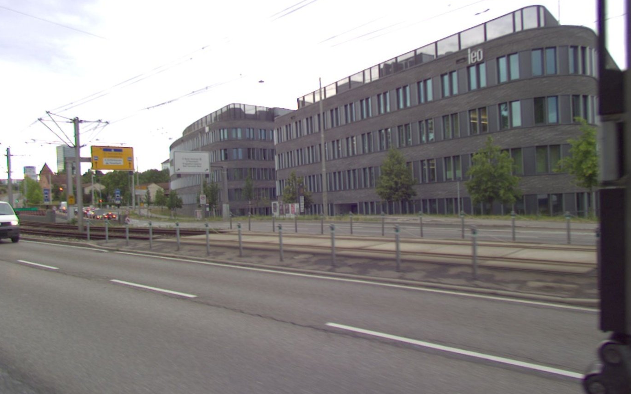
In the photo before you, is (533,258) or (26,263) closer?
(533,258)

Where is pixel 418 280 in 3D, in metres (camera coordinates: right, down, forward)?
(2.00, 1.58, 8.93)

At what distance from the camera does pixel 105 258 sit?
14.9 metres

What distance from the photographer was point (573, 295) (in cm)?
723

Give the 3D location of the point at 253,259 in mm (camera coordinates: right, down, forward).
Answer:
(-1755, 1705, 12821)

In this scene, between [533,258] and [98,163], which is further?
[98,163]

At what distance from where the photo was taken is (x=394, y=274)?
9590mm

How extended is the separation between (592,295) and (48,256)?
16255 millimetres

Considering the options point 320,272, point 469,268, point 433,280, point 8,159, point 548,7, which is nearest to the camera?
point 548,7

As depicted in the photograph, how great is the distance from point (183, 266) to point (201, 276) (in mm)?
1994

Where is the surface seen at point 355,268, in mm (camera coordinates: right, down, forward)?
(892, 1575, 10361)

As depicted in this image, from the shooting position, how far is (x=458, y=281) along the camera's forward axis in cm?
851

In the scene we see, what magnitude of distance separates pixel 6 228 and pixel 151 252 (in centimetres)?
1059

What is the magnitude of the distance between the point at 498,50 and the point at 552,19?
0.12 meters

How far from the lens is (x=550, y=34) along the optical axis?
105cm

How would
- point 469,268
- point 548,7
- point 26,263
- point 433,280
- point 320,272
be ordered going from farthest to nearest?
1. point 26,263
2. point 320,272
3. point 469,268
4. point 433,280
5. point 548,7

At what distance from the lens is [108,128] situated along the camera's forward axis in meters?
31.9

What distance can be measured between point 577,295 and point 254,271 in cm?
692

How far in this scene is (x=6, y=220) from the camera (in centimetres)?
2190

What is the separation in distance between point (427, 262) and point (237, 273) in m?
4.50

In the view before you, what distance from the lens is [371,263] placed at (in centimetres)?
1068

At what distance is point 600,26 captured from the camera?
3.49 feet
